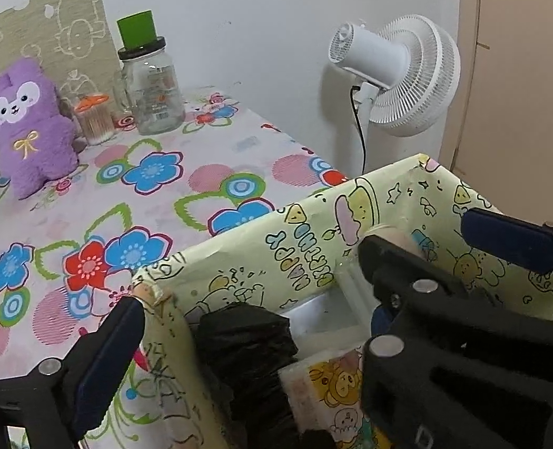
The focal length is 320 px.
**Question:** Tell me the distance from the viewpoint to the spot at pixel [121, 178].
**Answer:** about 38.3 cm

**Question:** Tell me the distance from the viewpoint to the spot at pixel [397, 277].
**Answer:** about 9.6 cm

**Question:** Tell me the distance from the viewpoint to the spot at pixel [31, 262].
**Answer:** about 28.6 cm

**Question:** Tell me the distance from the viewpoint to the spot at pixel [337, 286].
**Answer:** about 22.2 cm

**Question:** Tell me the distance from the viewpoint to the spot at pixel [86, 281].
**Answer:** about 26.4 cm

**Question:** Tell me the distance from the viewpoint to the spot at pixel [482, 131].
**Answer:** about 95.8 cm

